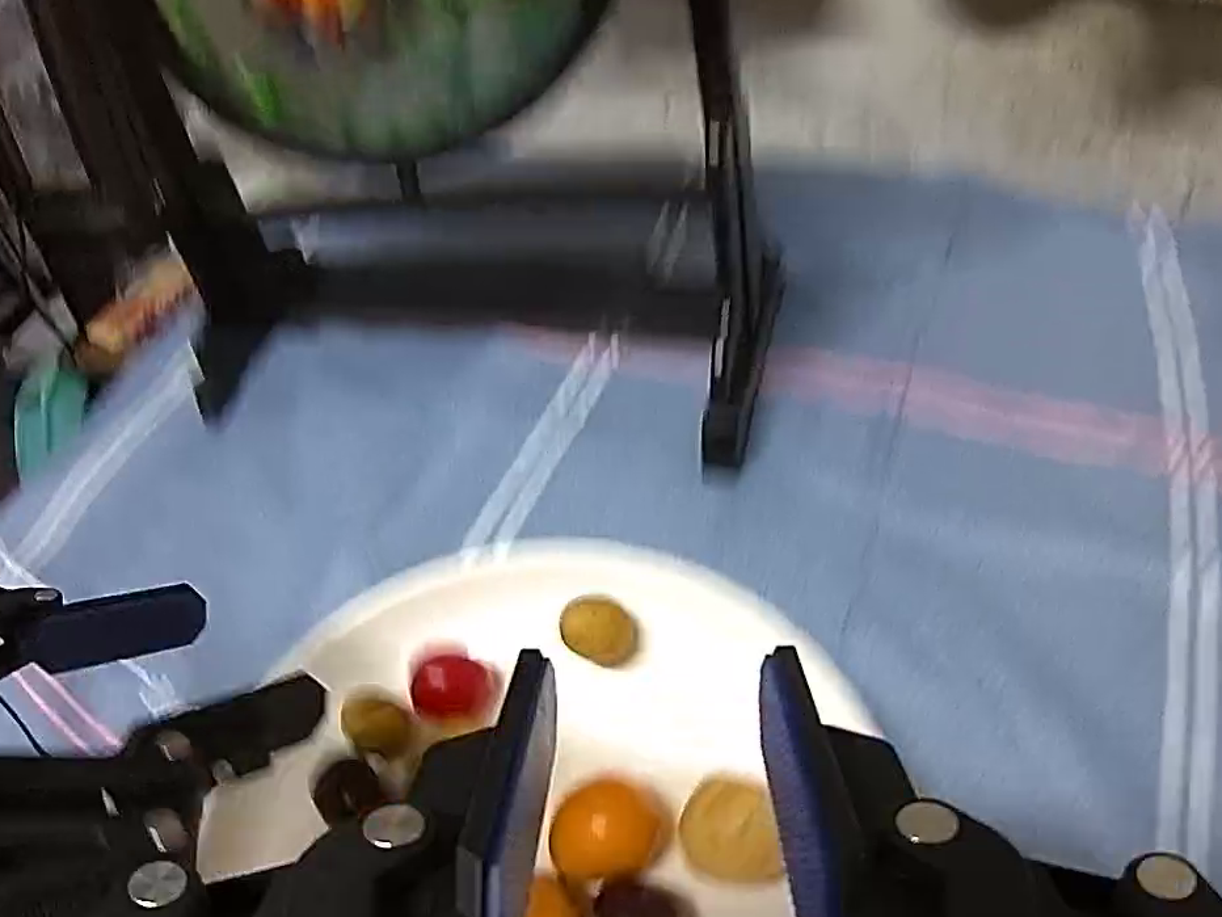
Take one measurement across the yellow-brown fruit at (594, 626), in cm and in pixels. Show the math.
Actual size ≈ 3.3 cm
Edge pixels: (561, 610), (641, 650)
Apparent size = √((641 - 561)² + (650 - 610)²) = 89 px
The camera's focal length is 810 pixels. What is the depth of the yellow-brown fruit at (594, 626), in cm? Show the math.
Distance from the camera = focal length × actual size / apparent size = 810 × 3.3 / 89 = 30.0 cm
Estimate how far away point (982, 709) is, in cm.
26.8
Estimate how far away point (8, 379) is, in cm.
148.6
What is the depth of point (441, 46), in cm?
32.4
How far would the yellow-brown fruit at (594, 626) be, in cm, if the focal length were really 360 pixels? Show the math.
Distance from the camera = focal length × actual size / apparent size = 360 × 3.3 / 89 = 13.3 cm
